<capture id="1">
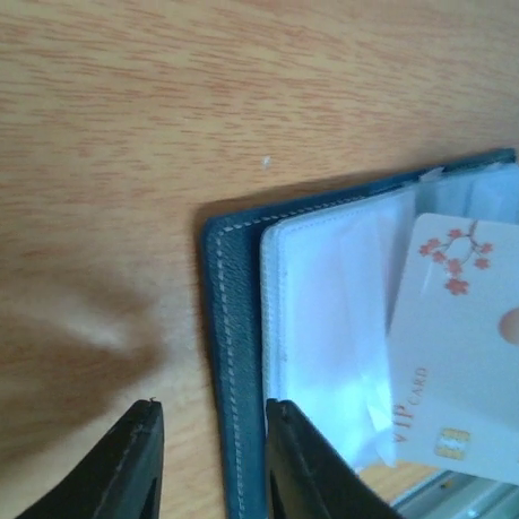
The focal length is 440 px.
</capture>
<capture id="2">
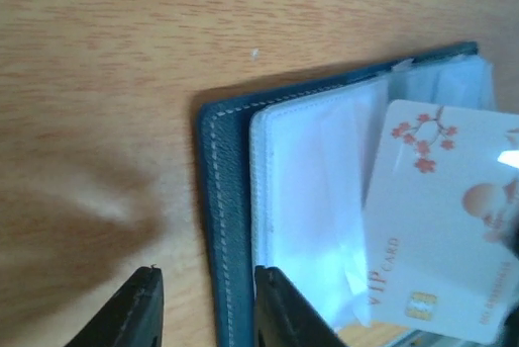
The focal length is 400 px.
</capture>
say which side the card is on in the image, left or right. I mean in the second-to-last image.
right
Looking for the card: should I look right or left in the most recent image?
right
